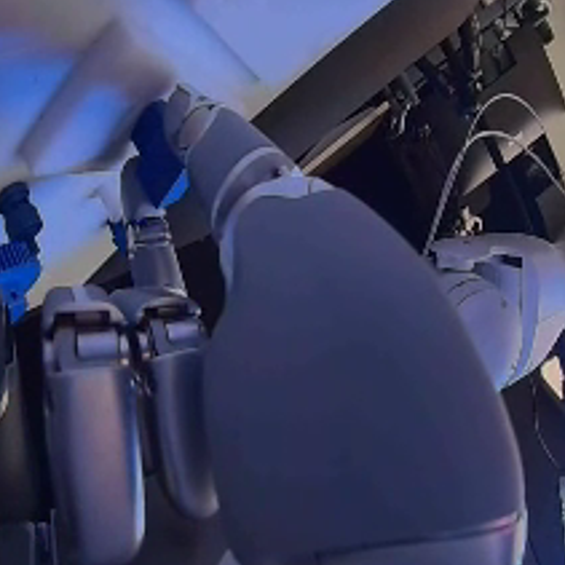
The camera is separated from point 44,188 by one hundred twenty-one millimetres.
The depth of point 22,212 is one hundred five millimetres.
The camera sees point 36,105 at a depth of eighty-one millimetres.
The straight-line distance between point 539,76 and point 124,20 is one thousand five hundred eighty millimetres.
